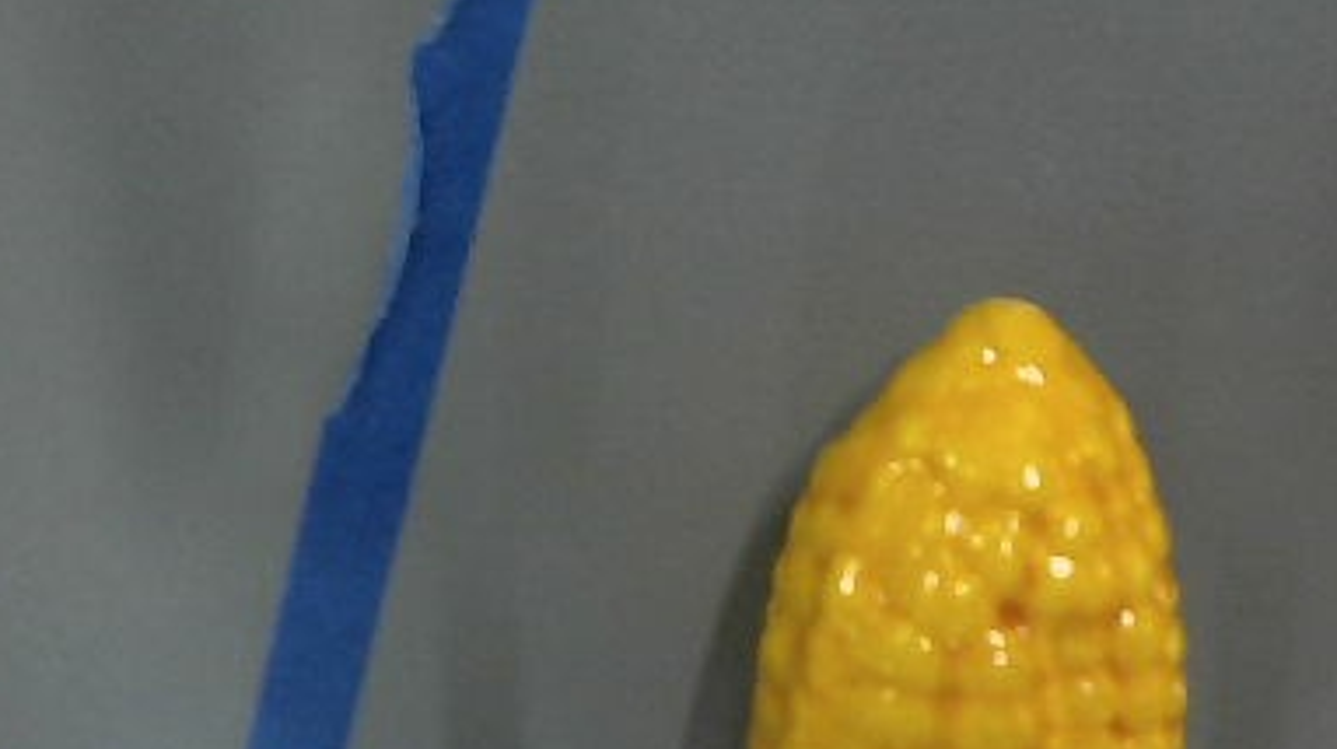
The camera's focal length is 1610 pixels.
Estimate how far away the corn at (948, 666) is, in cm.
14.1
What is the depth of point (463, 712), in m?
0.169
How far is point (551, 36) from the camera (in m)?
0.158
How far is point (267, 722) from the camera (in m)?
0.169
